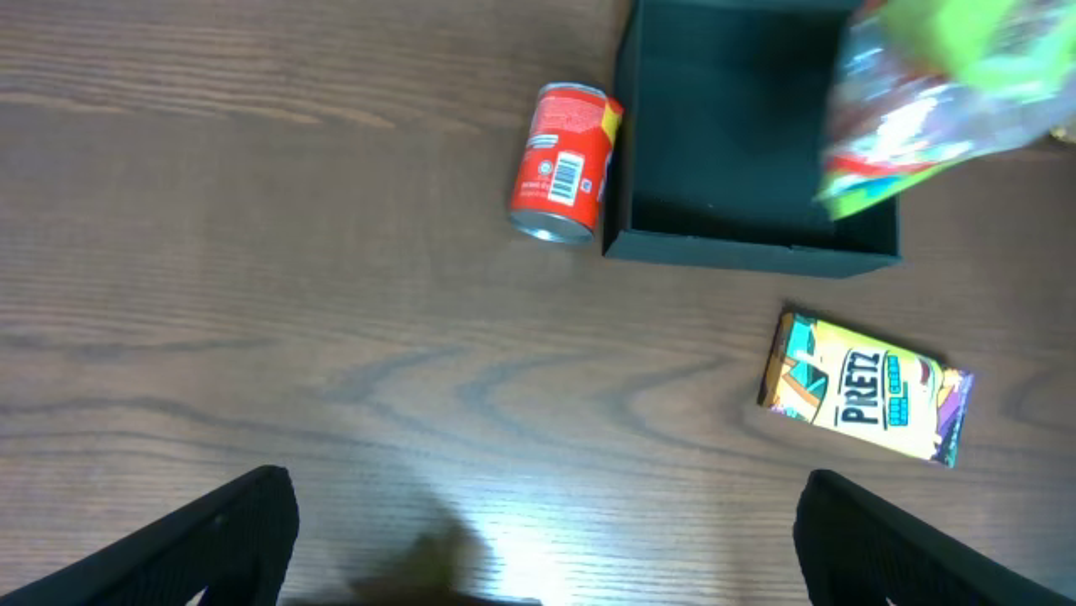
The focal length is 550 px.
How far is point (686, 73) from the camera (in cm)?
47.4
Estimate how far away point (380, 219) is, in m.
0.45
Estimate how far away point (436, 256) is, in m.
0.45
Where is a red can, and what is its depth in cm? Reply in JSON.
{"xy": [555, 209], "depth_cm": 38.2}
